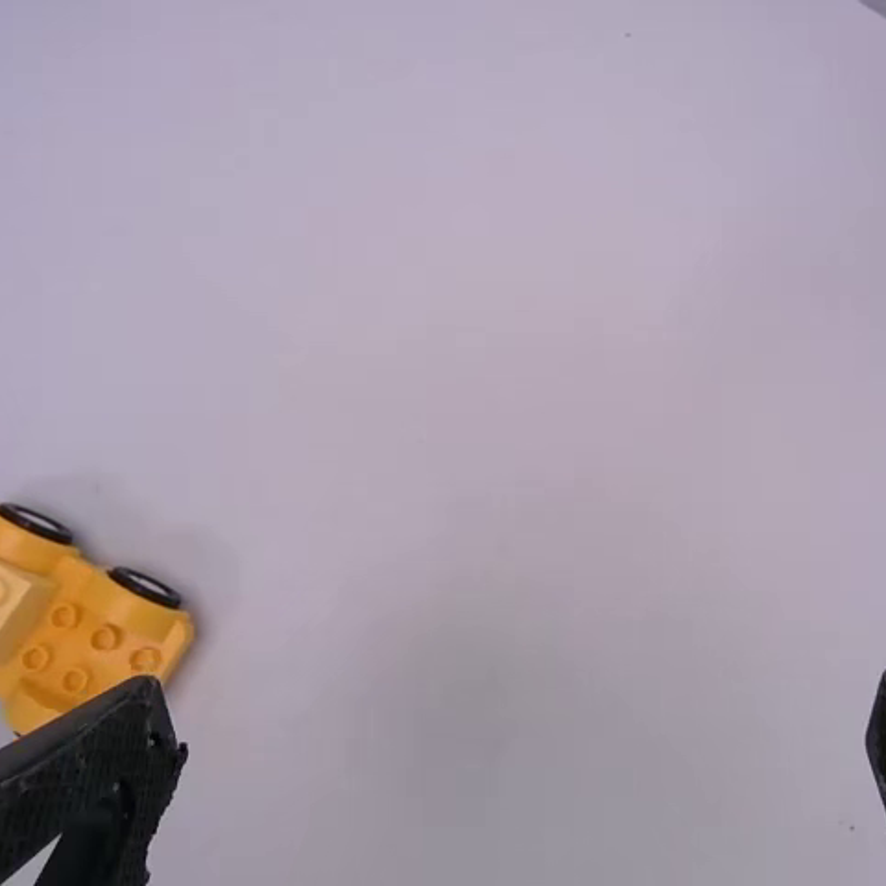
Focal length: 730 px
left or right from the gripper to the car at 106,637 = Left
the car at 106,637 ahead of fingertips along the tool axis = 4.9 inches
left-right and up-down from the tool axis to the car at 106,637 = 5.6 inches to the left and 3.7 inches down
